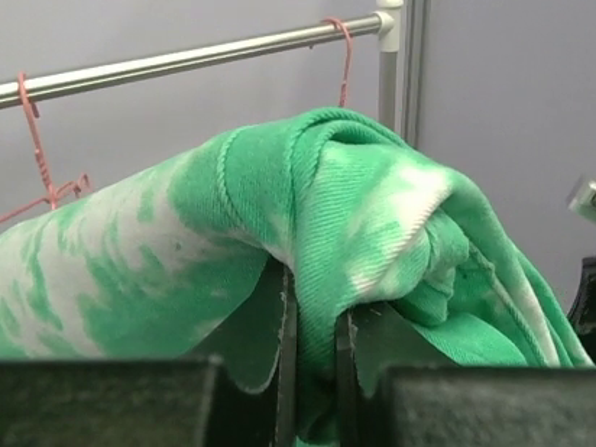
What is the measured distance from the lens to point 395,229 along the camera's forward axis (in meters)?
0.099

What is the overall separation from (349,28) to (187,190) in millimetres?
478

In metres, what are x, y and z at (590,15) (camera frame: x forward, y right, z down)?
(0.749, 0.413, -0.293)

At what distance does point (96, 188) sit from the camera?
775 millimetres

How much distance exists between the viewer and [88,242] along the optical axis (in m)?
0.151

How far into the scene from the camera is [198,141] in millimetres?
837

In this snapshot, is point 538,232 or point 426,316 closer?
point 426,316

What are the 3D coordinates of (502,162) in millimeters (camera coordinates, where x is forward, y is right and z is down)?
(954, 355, -105)

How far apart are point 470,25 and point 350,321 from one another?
0.937 meters

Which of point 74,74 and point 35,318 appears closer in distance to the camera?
point 35,318

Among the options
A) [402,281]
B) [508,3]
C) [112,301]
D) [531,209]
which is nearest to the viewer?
[402,281]

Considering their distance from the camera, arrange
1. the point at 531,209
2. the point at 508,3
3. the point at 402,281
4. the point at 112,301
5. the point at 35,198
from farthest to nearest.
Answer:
the point at 531,209, the point at 508,3, the point at 35,198, the point at 112,301, the point at 402,281

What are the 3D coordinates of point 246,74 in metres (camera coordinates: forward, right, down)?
(0.837, -0.076, -0.223)

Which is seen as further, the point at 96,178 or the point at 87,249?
the point at 96,178

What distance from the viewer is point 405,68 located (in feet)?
3.384

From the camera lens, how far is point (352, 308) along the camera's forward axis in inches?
3.83

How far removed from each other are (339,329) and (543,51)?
34.13 inches

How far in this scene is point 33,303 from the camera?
16.3 cm

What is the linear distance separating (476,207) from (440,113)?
96.5cm

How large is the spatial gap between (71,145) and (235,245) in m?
0.672

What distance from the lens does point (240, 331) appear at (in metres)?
0.085

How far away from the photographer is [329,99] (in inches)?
37.59
